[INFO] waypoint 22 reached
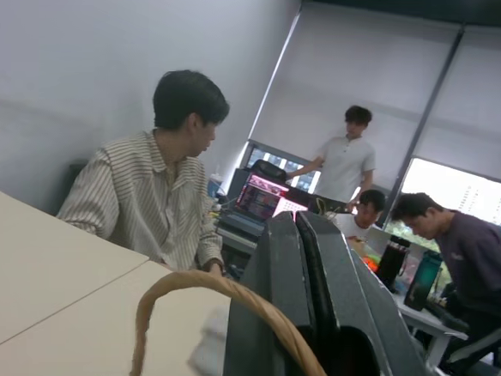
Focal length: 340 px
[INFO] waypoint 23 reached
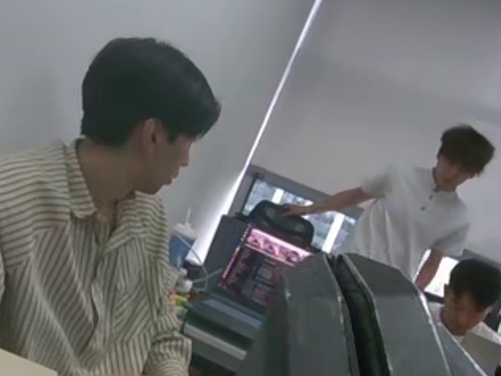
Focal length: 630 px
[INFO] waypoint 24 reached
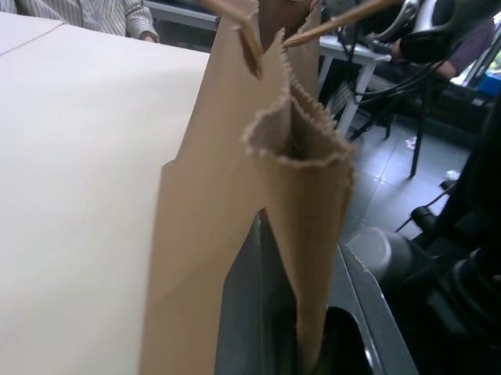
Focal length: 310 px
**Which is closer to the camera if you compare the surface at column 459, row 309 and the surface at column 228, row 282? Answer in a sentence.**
The closer one is the surface at column 228, row 282.

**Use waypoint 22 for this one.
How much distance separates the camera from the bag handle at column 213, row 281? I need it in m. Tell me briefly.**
0.067 meters from the camera.

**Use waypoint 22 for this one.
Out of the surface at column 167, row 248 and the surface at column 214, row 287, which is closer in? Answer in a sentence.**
I'd say the surface at column 214, row 287.

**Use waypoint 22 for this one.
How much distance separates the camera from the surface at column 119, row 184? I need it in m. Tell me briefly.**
Estimated at 0.897 meters.

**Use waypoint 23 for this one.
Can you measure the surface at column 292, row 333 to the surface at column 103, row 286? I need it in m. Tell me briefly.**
Roughly 0.995 meters.

